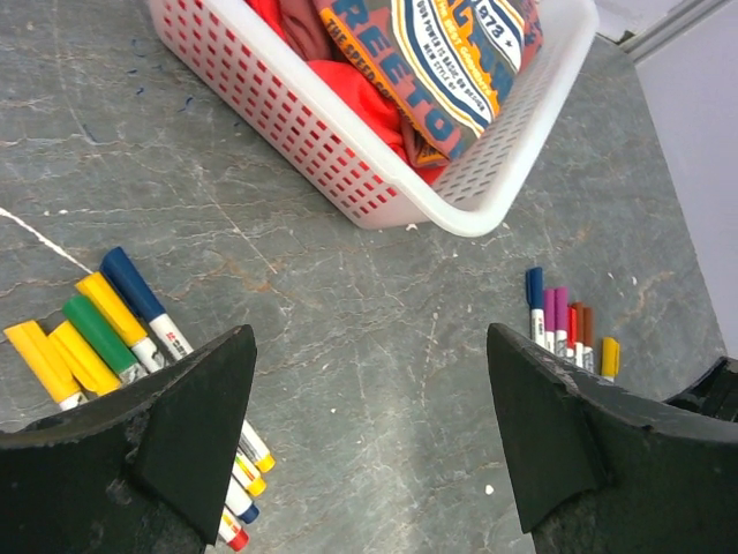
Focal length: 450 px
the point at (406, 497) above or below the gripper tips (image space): below
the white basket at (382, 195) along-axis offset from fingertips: 4.7 inches
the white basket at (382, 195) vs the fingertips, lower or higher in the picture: higher
